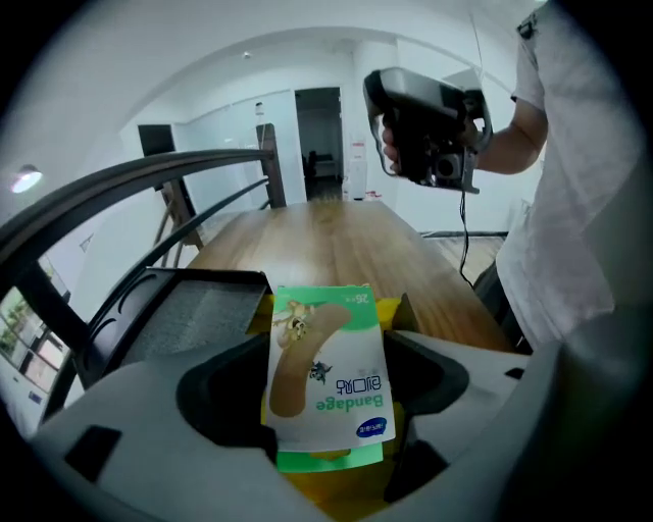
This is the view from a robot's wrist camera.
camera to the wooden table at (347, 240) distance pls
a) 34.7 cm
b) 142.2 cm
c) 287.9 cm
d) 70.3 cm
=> a)
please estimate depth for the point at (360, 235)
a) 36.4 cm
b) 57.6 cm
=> a)
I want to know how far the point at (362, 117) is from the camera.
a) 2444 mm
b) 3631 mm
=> a)
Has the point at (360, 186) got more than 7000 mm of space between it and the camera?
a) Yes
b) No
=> b)
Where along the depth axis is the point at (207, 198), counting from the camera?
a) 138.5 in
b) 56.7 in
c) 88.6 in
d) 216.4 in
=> a)
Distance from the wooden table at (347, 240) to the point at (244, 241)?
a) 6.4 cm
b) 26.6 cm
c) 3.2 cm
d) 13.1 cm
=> b)
